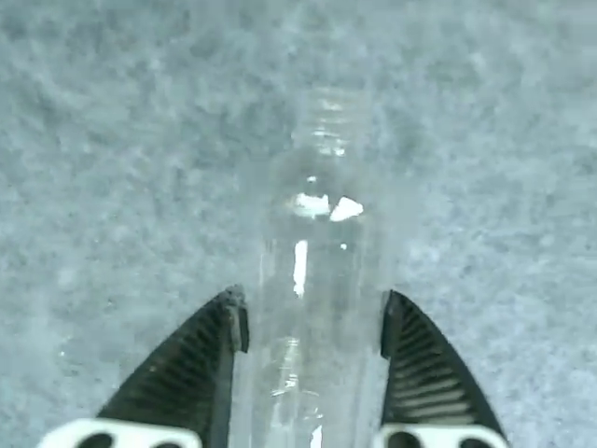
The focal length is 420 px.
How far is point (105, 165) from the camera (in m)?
0.13
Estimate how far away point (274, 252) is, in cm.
12.8
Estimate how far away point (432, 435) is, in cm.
7.6
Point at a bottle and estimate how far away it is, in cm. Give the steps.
Pixel: (334, 212)
Edge pixels: (261, 265), (379, 277)
Apparent size = √((379 - 261)² + (277 - 265)²) = 119 px
Physical size ≈ 3.7 cm
Depth = focal length × physical size / apparent size = 420 × 3.7 / 119 = 13.1 cm
